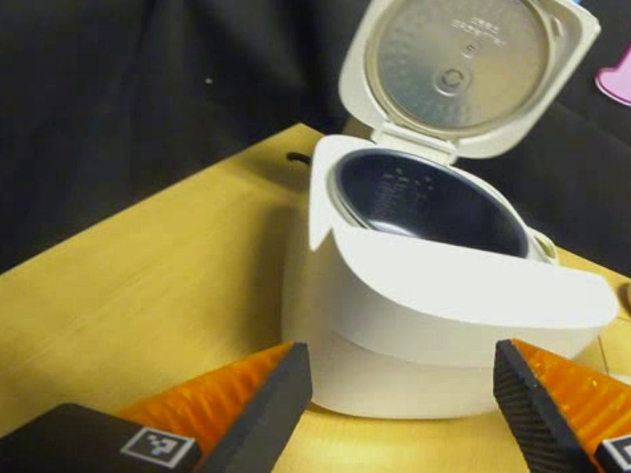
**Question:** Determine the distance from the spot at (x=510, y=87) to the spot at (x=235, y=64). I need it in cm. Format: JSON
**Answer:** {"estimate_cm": 60.3}

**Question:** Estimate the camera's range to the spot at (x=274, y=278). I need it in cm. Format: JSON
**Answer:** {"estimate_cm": 46.3}

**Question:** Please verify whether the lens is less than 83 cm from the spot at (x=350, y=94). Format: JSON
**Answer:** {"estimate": true}

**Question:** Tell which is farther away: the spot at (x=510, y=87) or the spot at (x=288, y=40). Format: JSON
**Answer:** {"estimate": "spot at (x=288, y=40)"}

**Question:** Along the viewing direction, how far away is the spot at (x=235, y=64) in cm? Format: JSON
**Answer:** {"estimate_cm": 81.2}

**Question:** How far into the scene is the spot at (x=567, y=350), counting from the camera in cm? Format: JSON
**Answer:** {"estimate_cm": 26.0}

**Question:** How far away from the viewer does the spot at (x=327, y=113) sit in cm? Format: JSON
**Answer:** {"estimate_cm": 83.0}

